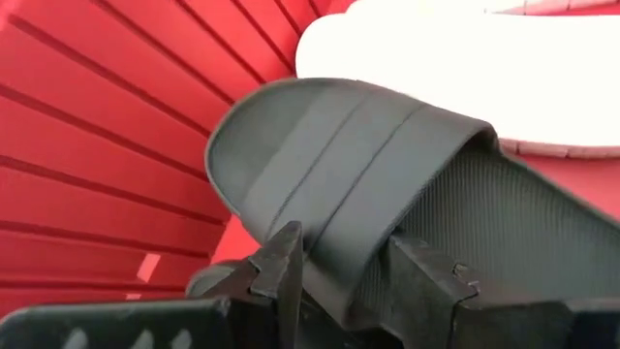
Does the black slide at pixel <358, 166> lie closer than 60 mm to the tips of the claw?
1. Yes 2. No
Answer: 1.
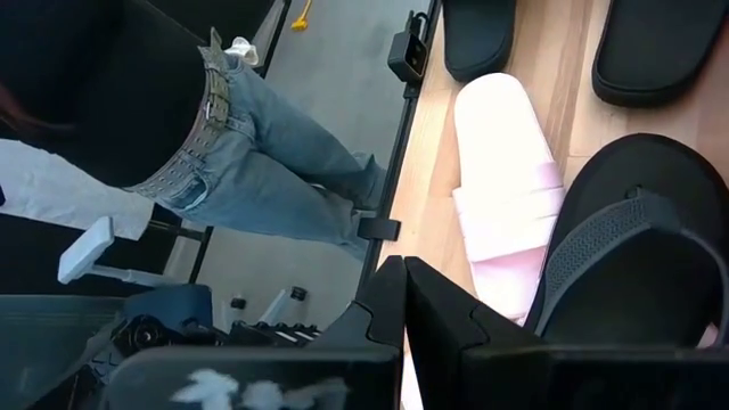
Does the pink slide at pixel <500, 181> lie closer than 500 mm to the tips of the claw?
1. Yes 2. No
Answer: 1.
